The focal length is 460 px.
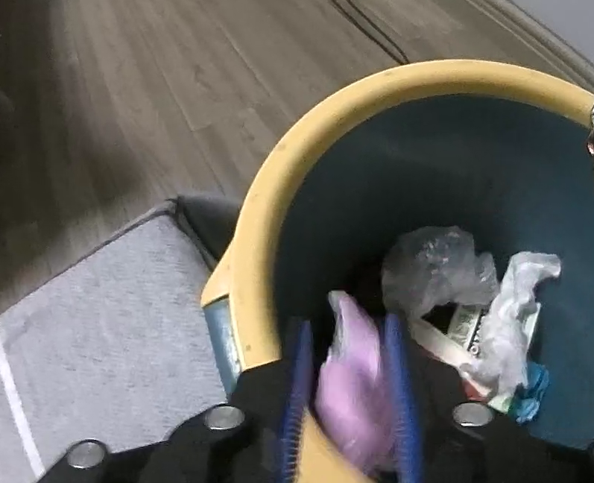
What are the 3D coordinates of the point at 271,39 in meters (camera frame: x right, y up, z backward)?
(-0.046, 0.318, -0.676)

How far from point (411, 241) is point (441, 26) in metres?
0.52

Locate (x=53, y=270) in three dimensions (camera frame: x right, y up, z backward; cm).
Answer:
(-29.7, -3.9, -50.2)

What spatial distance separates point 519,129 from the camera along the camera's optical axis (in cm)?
25.7

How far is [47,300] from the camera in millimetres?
222

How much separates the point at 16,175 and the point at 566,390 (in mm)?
719

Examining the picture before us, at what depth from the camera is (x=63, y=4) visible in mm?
814

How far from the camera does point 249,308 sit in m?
0.18

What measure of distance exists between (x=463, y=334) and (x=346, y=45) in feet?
1.62

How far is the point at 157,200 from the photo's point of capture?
1.769 feet

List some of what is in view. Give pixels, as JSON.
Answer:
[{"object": "crumpled pink wrapper", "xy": [351, 388]}]

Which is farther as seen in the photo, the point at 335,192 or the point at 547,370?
the point at 547,370

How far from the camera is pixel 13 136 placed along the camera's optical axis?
620mm

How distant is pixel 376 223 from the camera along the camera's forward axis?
314 millimetres

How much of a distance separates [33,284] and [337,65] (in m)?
0.51

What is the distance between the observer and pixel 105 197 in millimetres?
548

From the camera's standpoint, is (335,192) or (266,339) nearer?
(266,339)

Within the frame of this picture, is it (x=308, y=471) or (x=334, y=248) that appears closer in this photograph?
(x=308, y=471)
